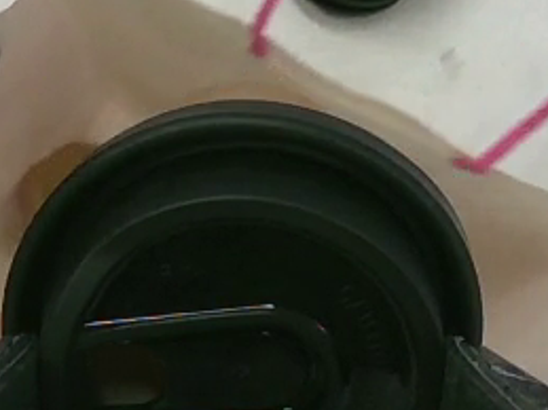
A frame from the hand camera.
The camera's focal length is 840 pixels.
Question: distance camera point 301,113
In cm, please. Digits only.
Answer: 14.1

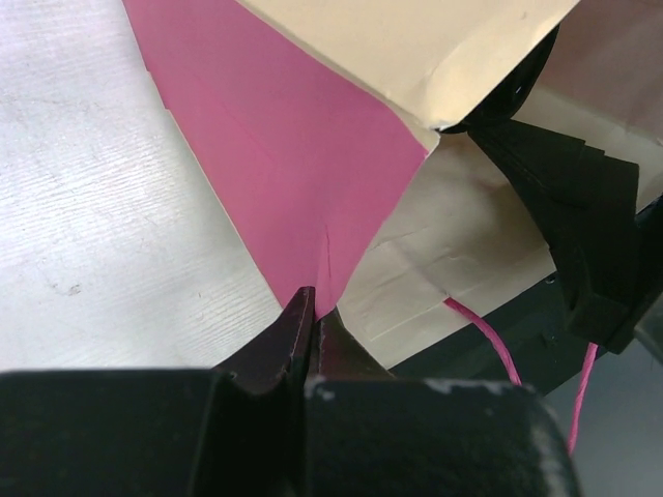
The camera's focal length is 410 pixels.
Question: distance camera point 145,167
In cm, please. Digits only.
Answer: 29.3

